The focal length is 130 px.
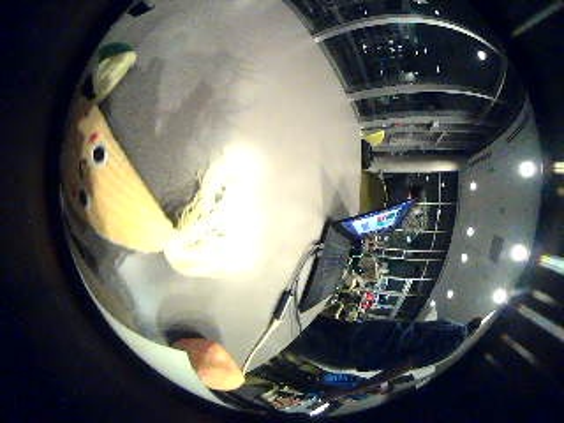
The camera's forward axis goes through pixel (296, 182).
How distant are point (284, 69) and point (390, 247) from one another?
6.505 metres

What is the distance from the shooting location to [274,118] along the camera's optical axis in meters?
0.191

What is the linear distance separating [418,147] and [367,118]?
2140 millimetres

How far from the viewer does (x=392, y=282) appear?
136.31 inches

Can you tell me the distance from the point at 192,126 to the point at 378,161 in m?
5.047

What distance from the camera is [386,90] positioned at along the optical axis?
1681mm

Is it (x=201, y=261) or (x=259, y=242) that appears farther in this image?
(x=259, y=242)

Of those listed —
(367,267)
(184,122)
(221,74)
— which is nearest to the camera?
(184,122)

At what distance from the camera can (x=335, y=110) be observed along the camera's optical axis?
1.399ft

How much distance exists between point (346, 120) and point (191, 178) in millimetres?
589

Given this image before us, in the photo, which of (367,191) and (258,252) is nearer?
(258,252)

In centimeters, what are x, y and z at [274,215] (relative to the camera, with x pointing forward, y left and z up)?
(19.1, 3.8, -5.8)

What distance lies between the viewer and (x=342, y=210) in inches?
19.10

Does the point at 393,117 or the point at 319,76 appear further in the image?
the point at 393,117

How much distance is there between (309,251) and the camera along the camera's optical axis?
278 millimetres

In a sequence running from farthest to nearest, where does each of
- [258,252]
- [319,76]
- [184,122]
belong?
[319,76] → [258,252] → [184,122]

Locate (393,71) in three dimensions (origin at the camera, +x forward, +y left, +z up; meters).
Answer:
(1.686, -1.784, 2.002)

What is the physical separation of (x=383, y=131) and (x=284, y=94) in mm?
1968

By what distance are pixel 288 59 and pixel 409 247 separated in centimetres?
667.0

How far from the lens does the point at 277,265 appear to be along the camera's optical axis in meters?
0.193

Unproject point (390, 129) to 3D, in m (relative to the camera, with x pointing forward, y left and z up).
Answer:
(2.787, -2.262, 1.185)

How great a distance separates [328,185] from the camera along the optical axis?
0.365 m

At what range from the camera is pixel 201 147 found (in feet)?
0.357
